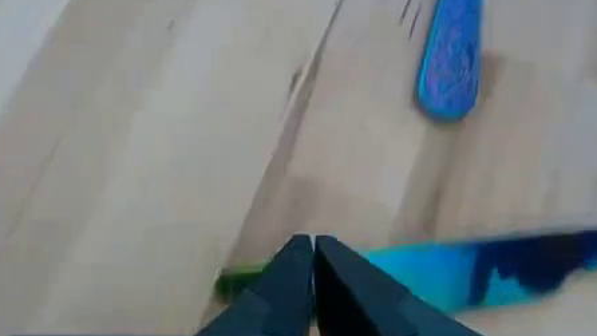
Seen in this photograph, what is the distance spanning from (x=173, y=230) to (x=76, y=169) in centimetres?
3.7

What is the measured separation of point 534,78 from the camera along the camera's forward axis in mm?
163

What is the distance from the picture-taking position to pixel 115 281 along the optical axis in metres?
0.124

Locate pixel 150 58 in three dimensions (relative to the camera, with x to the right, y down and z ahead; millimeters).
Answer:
(-51, -37, 146)

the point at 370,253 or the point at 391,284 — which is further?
the point at 370,253

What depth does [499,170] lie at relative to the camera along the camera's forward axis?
15.0 centimetres

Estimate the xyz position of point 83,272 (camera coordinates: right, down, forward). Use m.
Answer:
(-0.064, 0.031, 0.123)

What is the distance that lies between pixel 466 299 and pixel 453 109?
0.062m

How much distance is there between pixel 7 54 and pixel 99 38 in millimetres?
31

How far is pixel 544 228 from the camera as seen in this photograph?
14.6cm

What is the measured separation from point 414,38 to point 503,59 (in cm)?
3.3

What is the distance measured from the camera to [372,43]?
0.520 feet

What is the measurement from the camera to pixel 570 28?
17.1cm

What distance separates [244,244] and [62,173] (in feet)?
0.202

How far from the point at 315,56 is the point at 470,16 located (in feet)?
0.196

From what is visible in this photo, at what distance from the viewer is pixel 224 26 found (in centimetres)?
15.3

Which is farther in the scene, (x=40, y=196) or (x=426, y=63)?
(x=426, y=63)

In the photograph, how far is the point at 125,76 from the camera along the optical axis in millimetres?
143

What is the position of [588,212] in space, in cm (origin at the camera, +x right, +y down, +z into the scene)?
(9.6, 1.5, 15.0)

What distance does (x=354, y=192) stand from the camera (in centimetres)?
14.1

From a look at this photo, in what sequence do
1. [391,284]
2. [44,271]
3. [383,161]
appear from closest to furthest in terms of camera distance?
[391,284] < [44,271] < [383,161]

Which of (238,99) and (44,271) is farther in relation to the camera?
(238,99)

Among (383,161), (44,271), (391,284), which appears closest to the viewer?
(391,284)
